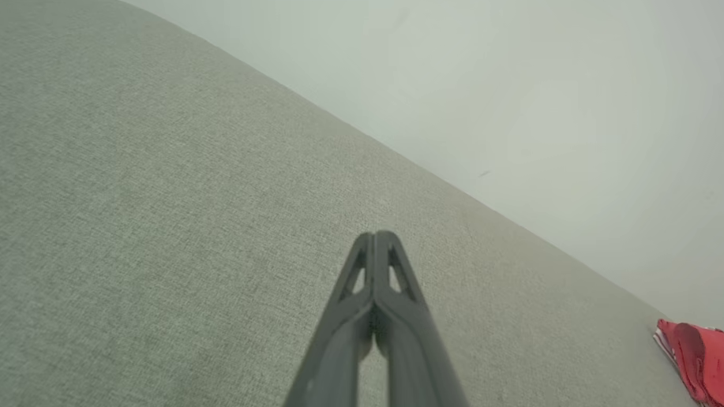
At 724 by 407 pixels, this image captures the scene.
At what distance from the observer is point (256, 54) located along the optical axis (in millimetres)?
629

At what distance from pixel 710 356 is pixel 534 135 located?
0.395 m

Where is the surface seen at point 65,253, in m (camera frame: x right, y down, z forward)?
(-0.143, 0.024, 0.182)

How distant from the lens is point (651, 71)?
23.35 inches

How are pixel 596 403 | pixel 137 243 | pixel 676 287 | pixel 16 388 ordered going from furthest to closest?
1. pixel 676 287
2. pixel 596 403
3. pixel 137 243
4. pixel 16 388

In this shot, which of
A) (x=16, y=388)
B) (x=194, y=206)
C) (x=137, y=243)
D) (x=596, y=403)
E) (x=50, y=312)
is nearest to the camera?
(x=16, y=388)

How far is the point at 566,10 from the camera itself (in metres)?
0.569

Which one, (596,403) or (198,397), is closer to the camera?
(198,397)

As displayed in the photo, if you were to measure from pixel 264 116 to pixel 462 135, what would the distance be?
0.394 metres

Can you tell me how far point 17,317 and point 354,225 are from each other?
8.04 inches

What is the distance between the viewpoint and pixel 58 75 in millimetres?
276

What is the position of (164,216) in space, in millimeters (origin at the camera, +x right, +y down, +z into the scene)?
(-116, 8, 226)

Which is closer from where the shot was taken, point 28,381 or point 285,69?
point 28,381

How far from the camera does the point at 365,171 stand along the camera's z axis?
390mm

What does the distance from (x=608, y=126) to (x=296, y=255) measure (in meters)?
0.616

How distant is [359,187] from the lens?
0.353 m

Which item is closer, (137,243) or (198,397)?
(198,397)

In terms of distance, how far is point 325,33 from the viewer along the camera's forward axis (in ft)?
1.999

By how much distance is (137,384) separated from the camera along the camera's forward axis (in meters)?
0.158

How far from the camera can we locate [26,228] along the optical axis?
0.597ft

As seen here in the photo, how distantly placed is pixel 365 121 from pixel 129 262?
0.513m

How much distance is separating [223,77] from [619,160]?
643 mm

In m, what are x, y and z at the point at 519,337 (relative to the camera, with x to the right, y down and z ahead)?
(0.130, 0.110, 0.303)
